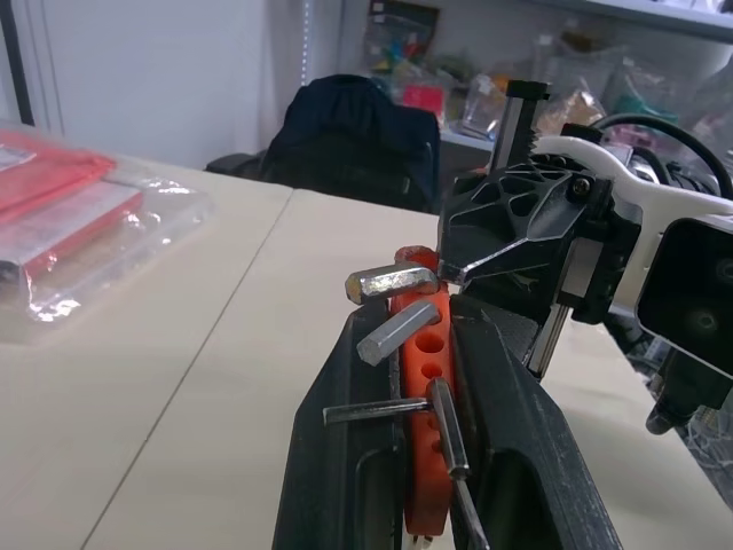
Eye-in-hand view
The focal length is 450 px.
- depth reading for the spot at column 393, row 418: 62 mm
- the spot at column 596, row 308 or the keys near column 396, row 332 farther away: the spot at column 596, row 308
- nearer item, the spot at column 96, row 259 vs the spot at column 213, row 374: the spot at column 213, row 374
